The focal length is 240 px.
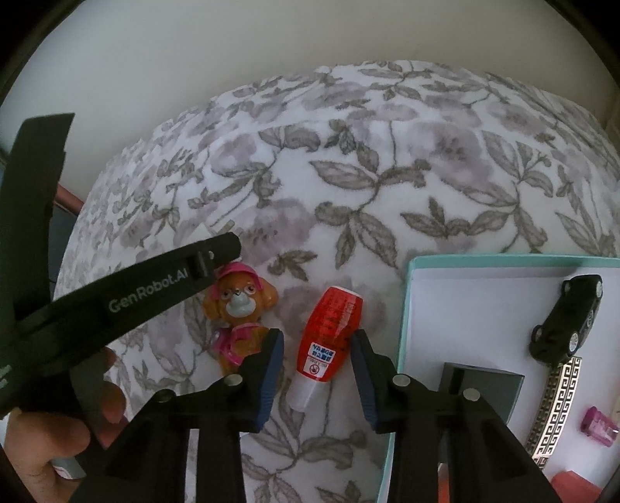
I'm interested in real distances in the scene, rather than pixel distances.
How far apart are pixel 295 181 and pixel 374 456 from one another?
209 millimetres

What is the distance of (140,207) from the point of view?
10.76 inches

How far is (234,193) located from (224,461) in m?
0.21

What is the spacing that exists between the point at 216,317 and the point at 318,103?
24.1cm

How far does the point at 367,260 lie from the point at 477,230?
0.262ft

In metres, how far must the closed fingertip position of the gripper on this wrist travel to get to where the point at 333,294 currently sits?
0.03

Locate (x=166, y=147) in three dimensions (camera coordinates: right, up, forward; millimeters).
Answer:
(-256, 219, 314)

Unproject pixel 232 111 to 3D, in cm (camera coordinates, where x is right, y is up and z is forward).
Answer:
(-11.9, 23.6, 27.5)

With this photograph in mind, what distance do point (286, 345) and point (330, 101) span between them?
24.8 cm

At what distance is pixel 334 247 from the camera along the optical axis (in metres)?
0.16

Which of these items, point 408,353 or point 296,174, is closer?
point 408,353

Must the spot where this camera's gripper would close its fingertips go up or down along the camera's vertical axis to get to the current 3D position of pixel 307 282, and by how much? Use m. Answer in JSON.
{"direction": "up", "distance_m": 0.030}

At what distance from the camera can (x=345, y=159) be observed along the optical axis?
180 millimetres

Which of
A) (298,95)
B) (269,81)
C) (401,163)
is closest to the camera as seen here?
(401,163)

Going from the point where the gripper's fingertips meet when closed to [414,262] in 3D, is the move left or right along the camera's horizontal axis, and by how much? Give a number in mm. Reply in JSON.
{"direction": "right", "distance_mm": 48}

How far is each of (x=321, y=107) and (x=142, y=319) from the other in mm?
255

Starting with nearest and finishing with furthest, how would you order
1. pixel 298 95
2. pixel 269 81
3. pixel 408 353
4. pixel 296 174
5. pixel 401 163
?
1. pixel 408 353
2. pixel 401 163
3. pixel 296 174
4. pixel 298 95
5. pixel 269 81

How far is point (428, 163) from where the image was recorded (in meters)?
0.16

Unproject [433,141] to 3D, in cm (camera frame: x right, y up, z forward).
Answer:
(9.6, 10.6, 15.4)

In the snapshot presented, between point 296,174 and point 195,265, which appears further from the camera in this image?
point 296,174

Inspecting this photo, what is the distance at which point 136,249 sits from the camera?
0.774ft

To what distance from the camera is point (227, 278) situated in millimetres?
140

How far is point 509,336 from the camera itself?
103 mm

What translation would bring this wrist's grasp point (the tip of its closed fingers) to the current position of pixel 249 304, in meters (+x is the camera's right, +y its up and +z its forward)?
(-0.040, 0.018, 0.008)

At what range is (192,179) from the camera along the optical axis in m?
0.23

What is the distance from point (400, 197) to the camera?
154 millimetres

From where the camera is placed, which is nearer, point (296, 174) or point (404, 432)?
point (404, 432)
